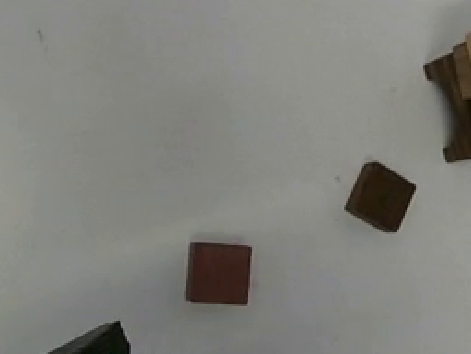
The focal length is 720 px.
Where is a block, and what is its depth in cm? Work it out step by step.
Location: (219, 273)
Edge pixels: (186, 271), (249, 275)
Apparent span = √((249 - 186)² + (275 - 271)²) = 63 px
Real span ≈ 3.1 cm
Distance from the camera = focal length × real span / apparent span = 720 × 3.1 / 63 = 35.4 cm
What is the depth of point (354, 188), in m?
0.40
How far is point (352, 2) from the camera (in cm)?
40.2
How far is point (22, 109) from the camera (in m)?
0.33
